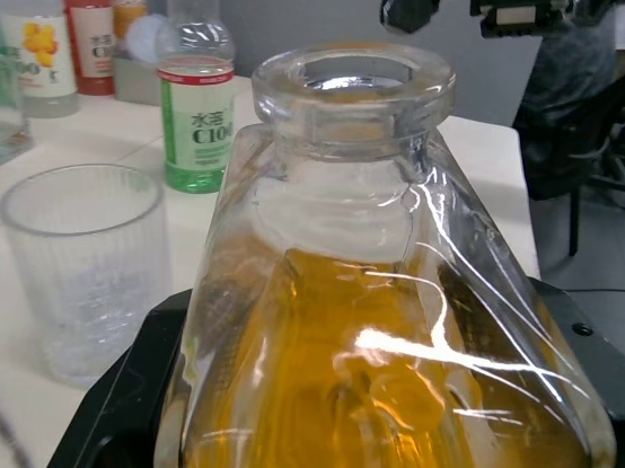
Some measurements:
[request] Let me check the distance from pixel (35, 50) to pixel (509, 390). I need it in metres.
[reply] Approximately 0.553 m.
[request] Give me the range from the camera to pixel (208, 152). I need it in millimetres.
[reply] It's 376 mm away.
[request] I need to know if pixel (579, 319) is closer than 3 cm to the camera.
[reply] no
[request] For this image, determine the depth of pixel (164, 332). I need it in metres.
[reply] I'd estimate 0.068 m.
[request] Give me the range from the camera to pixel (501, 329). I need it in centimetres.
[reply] About 6.5 cm.
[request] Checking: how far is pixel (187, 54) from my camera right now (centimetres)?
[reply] 33.8 cm or so.
